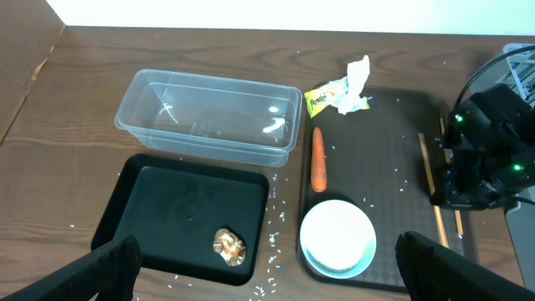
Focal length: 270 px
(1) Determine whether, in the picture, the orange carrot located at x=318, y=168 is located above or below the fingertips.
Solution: In the picture, the orange carrot located at x=318, y=168 is above the fingertips.
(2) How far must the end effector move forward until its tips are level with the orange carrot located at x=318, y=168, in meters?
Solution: The orange carrot located at x=318, y=168 is 0.363 m ahead.
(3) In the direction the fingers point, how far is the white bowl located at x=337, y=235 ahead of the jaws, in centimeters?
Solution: 27.8 cm forward.
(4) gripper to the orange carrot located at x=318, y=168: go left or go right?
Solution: Right, judging by the image.
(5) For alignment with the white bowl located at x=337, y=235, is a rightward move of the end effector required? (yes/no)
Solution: Yes.
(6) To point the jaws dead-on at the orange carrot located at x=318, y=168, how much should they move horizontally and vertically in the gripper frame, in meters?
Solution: Move 0.090 m right and 0.177 m down.
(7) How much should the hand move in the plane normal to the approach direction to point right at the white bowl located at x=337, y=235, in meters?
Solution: Move the gripper 0.114 m right and 0.258 m down.
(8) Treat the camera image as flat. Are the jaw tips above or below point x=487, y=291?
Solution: In the camera image, the jaw tips are above point x=487, y=291.
